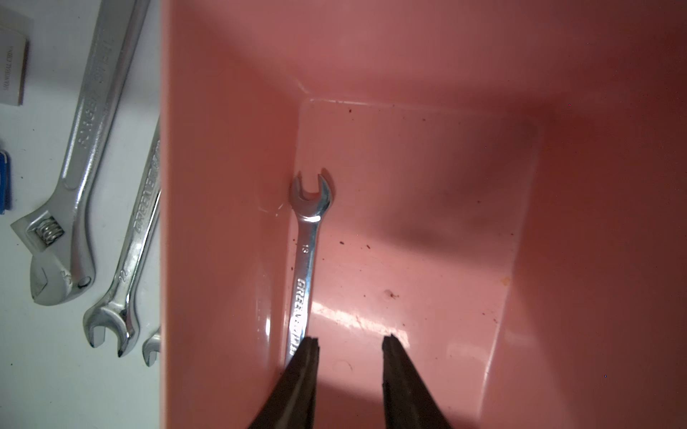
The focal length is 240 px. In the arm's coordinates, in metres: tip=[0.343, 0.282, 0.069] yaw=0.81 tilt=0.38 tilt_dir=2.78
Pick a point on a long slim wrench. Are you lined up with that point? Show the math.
Long slim wrench: pixel (113, 311)
Where the gripper would land: (358, 286)
Gap right in the picture ≈ -0.191 m
Gap up in the picture ≈ -0.031 m
Picture right, in the arm's axes = (cos(yaw), sin(yaw)) = (cos(0.81), sin(0.81)) = (0.689, 0.724)
Picture up, in the arm's axes = (-sin(yaw), cos(yaw)) = (-0.724, 0.689)
Move = gap right × picture right + gap up × picture up = -0.191 × (0.689, 0.724) + (-0.031) × (-0.724, 0.689) = (-0.109, -0.160) m
Target = tip + move = (0.343, 0.282) + (-0.109, -0.160) = (0.234, 0.122) m
Distance to move = √((-0.109)² + (-0.160)²) = 0.194 m
Lined up (within 0.02 m)? 0.194 ≥ 0.02, so no
